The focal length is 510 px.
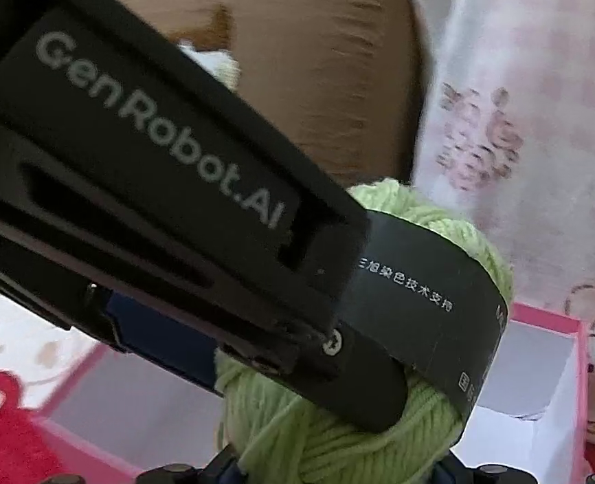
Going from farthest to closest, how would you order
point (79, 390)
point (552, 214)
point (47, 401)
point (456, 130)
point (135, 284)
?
point (456, 130) > point (552, 214) > point (79, 390) > point (47, 401) > point (135, 284)

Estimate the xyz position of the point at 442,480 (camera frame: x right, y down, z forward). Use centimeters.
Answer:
(3.3, 5.3, 10.3)

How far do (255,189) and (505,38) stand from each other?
318mm

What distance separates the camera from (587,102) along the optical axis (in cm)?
29.4

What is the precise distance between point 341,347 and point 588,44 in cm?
29.8

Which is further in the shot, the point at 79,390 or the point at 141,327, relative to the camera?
the point at 79,390

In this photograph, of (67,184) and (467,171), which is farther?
(467,171)

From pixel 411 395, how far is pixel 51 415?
0.761 ft

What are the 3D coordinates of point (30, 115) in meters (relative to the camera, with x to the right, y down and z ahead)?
(-0.026, -0.013, 0.045)

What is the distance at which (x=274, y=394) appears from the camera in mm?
121

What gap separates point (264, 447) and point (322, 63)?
0.328 metres

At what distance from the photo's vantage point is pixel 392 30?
38.1cm

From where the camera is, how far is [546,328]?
313 millimetres

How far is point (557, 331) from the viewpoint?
1.019ft

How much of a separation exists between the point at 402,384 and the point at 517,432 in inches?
11.49

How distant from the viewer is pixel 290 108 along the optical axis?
1.300ft

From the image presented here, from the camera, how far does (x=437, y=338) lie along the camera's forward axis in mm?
119

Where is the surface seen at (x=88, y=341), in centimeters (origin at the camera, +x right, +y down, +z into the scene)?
(-20.6, 9.0, 46.6)

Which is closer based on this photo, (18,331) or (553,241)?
(553,241)

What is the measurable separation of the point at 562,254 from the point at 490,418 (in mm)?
140

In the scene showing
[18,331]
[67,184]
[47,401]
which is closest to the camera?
[67,184]

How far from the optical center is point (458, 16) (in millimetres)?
343

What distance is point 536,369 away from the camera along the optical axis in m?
0.330
